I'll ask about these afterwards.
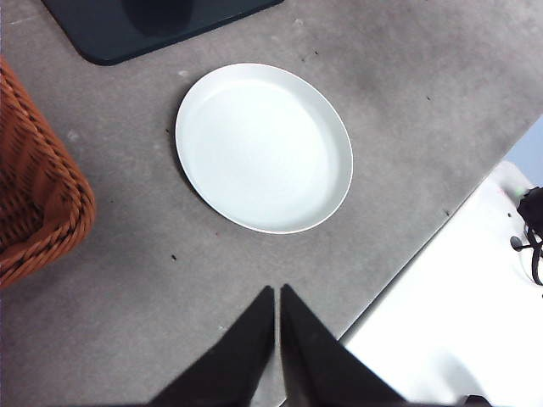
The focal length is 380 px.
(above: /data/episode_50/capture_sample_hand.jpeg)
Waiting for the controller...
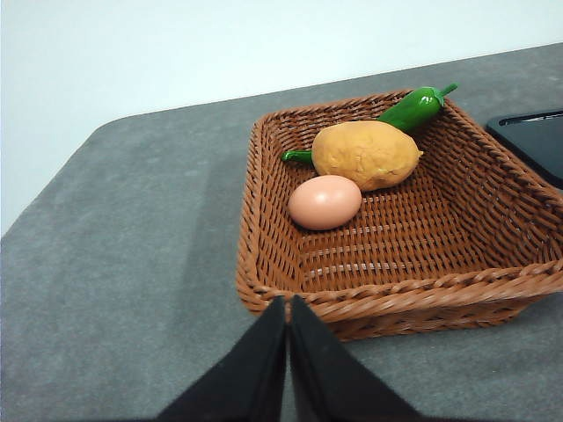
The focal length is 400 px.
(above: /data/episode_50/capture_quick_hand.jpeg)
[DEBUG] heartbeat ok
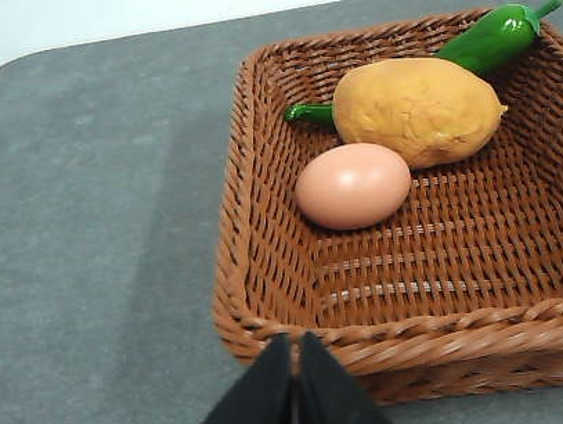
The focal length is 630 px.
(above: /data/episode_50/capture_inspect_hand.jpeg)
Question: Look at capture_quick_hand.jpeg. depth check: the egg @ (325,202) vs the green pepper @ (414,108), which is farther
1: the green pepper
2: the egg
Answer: 1

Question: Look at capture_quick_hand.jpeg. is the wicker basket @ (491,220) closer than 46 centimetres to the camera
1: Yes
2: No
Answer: 1

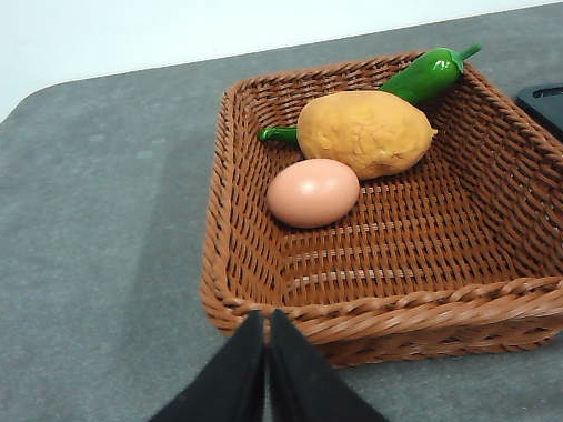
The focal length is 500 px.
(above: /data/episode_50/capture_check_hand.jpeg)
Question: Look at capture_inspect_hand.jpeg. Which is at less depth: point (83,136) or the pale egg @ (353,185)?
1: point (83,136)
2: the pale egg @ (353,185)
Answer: 2

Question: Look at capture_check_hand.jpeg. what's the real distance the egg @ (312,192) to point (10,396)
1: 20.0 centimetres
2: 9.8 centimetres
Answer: 1

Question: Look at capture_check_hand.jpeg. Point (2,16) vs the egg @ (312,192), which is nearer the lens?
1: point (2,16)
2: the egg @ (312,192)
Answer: 2

